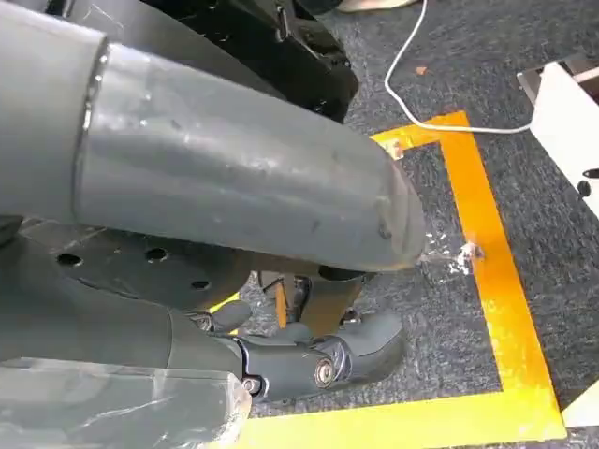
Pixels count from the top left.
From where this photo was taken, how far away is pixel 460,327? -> 62.0cm.
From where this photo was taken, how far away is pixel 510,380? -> 56.0cm.
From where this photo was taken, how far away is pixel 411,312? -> 65.9cm.
